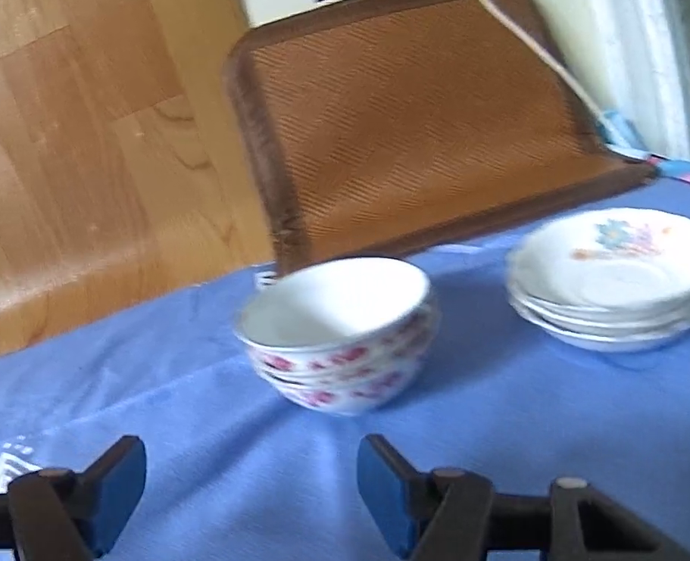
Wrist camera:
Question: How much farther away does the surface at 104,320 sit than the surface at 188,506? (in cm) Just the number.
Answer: 28.9

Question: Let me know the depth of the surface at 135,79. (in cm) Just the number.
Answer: 53.7

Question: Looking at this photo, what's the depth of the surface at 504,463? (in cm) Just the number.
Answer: 21.1

